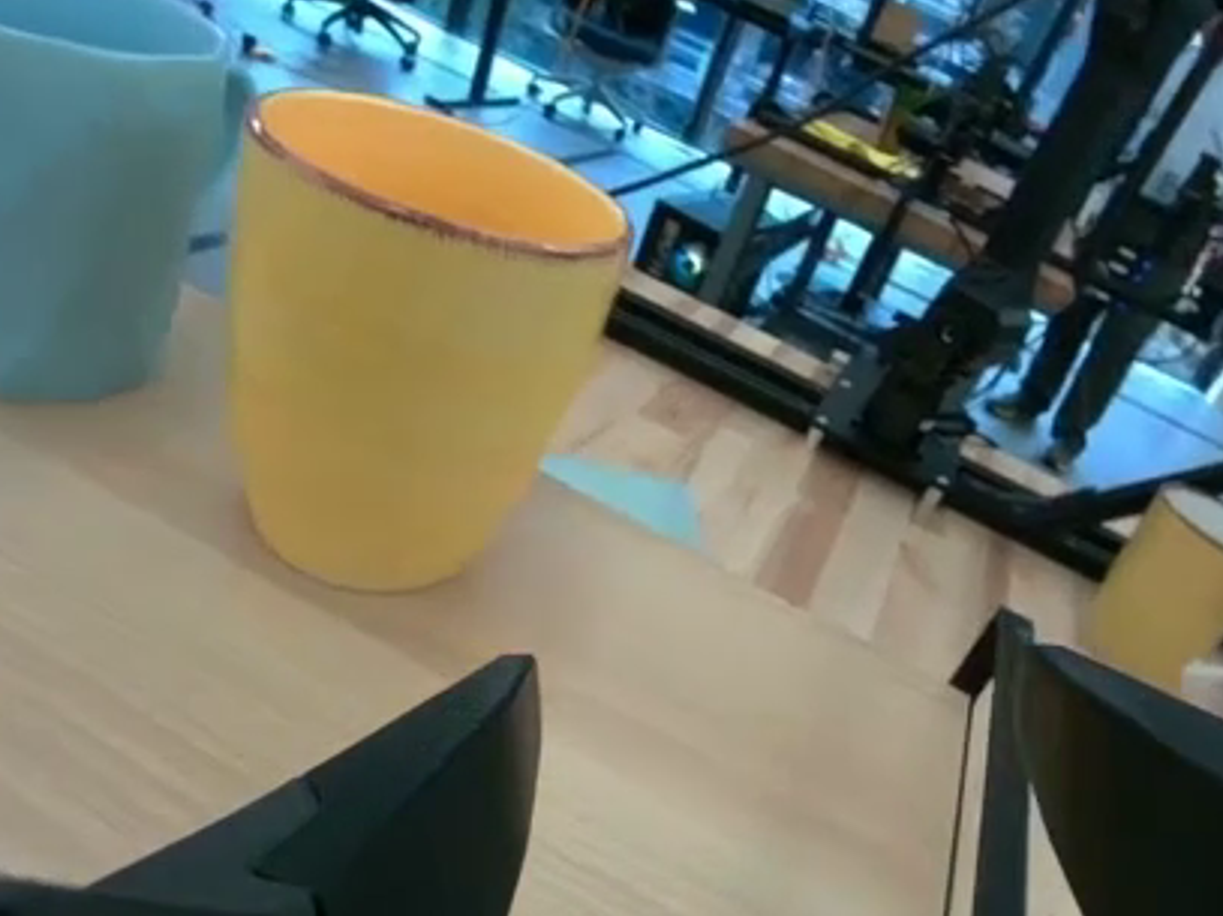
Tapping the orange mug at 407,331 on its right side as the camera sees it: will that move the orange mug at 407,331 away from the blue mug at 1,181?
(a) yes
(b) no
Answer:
(b)
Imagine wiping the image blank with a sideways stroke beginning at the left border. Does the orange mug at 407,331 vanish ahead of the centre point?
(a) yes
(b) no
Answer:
(a)
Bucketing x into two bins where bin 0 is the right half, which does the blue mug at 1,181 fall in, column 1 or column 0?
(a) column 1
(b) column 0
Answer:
(a)
